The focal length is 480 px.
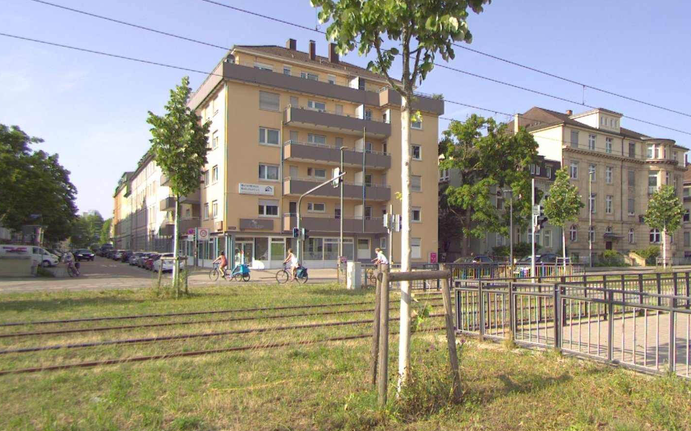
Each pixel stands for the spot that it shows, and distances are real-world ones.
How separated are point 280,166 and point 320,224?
218 inches

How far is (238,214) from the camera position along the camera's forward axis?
37.2m

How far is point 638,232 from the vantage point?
6404cm

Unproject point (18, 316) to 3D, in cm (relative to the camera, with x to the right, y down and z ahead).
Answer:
(-690, 206, 1023)

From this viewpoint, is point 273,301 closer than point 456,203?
Yes

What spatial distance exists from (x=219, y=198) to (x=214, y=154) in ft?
12.8

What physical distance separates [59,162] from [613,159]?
72880 mm

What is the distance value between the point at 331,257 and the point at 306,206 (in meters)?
4.77

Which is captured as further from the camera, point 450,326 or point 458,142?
point 458,142

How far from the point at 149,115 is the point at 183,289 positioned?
5207 millimetres

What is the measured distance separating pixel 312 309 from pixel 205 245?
33250 mm

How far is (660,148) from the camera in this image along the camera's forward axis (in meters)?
65.4

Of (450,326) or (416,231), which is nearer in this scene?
(450,326)

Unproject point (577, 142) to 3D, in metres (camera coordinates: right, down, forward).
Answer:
(28.44, -8.65, 58.77)

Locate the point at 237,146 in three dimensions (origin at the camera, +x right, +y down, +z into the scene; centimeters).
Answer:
(-834, -509, 3762)

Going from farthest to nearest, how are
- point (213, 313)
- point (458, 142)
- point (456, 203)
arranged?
point (456, 203), point (458, 142), point (213, 313)

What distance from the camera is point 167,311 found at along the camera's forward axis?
36.7ft

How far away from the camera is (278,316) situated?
10.5 metres

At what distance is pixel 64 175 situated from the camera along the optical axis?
64228 millimetres

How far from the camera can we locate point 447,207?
49563 millimetres

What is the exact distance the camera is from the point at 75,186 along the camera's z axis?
66.4 meters

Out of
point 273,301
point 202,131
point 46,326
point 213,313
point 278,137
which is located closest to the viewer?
point 46,326

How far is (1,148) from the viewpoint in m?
32.2
